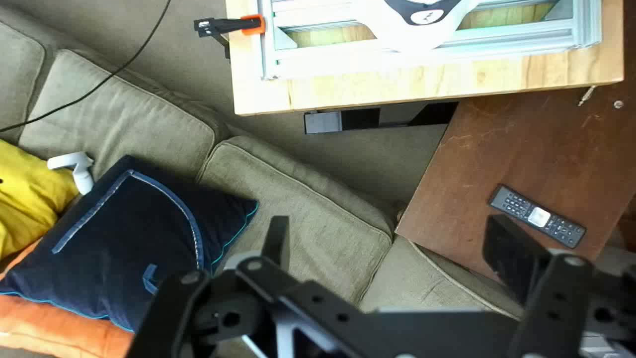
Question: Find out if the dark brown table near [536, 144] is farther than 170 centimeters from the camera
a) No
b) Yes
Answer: a)

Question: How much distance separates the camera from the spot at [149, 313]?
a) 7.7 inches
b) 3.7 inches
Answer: b)

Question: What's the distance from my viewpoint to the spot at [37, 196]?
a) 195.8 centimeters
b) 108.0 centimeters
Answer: b)

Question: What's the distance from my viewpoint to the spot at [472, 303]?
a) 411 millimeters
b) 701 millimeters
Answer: b)

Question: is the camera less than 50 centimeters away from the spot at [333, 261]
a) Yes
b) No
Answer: b)

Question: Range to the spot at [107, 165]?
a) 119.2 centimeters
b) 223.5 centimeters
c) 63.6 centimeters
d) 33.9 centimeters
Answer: a)

